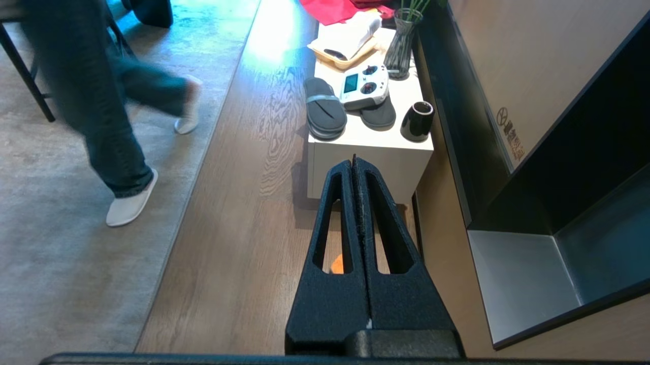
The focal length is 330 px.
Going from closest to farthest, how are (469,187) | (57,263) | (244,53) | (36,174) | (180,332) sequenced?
(469,187), (180,332), (57,263), (36,174), (244,53)

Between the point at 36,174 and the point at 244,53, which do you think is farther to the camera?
the point at 244,53

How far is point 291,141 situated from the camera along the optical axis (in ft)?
5.006

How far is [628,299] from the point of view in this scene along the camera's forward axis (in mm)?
477

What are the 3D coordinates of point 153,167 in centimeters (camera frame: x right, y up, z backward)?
(-73.2, 6.3, -138.6)

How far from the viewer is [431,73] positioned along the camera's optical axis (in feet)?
3.920

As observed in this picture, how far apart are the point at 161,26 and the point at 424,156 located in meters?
1.907

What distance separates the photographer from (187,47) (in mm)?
1932

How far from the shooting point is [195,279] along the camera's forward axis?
111.2cm

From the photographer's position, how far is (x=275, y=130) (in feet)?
5.137

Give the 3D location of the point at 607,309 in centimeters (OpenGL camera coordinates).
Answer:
(45.4, -20.4, -50.7)

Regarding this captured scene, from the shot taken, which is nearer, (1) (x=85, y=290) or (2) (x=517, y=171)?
(2) (x=517, y=171)

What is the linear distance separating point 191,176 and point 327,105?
70.6cm

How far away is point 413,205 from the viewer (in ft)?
4.430

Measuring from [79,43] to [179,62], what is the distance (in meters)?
1.091

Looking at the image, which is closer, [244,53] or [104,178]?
[104,178]

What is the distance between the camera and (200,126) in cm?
154.7

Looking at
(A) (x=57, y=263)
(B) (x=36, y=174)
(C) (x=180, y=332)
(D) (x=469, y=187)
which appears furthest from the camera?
(B) (x=36, y=174)

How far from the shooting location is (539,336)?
618 mm

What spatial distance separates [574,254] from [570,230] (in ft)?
0.211

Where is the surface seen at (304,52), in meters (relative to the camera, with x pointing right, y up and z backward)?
(-0.119, 0.796, -1.986)

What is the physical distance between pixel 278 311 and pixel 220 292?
0.684ft

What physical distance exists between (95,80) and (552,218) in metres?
1.282
